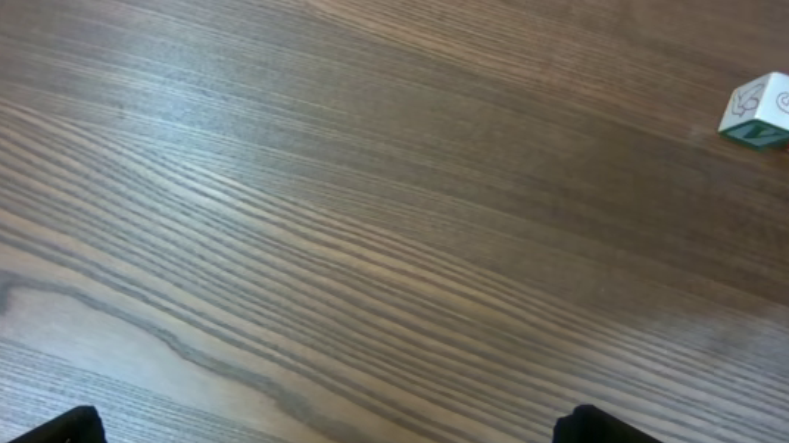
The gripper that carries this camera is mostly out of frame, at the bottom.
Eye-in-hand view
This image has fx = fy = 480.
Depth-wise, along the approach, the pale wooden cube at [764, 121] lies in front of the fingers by 22 cm.
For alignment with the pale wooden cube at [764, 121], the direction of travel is right.
